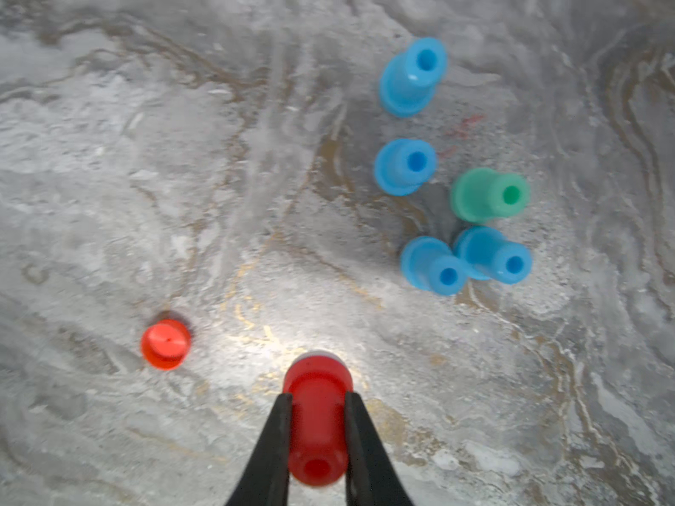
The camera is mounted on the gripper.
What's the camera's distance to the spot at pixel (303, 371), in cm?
I'd estimate 9.5 cm.
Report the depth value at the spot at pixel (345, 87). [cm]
Depth: 14.7 cm.
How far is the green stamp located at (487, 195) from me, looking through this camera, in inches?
Roughly 5.0 in from the viewpoint.
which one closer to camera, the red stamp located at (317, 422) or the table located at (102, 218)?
The red stamp is nearer.
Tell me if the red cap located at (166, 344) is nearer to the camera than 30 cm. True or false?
true
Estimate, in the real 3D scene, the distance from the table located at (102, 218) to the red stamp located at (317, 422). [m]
~0.156 m
